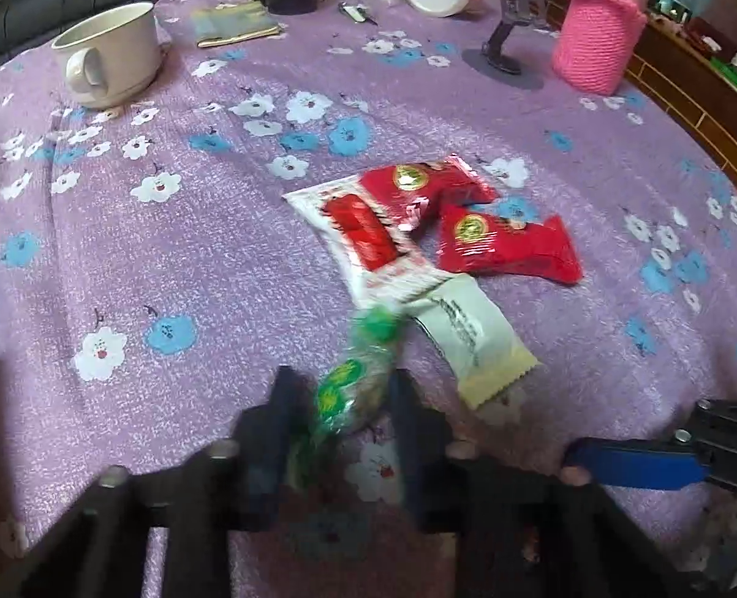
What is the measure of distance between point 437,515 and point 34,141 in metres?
0.32

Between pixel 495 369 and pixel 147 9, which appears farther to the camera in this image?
pixel 147 9

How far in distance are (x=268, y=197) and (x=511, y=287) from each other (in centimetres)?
11.7

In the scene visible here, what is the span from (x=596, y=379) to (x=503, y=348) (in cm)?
5.6

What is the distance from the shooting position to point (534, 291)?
0.16 m

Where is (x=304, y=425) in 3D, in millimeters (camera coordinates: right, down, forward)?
(-19, 39, 110)

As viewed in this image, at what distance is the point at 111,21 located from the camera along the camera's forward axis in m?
0.18

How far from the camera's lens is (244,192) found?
6.51 inches

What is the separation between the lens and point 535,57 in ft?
1.03

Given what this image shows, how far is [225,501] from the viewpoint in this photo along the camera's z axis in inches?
2.54

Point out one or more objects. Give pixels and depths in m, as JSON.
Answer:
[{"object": "red packets", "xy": [470, 227], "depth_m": 0.156}, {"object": "green candy", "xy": [356, 384], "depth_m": 0.114}, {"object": "pale sachet", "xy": [470, 338], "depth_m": 0.125}]

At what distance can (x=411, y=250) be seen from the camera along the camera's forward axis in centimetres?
14.3

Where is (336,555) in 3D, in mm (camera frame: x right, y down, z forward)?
(-8, 81, 98)

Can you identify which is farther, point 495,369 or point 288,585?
point 495,369

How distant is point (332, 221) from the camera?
148mm

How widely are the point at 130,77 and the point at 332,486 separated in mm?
277

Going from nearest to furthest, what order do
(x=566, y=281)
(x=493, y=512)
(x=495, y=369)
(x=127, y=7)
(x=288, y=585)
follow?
1. (x=493, y=512)
2. (x=288, y=585)
3. (x=495, y=369)
4. (x=566, y=281)
5. (x=127, y=7)

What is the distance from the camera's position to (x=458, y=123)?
21.6 centimetres
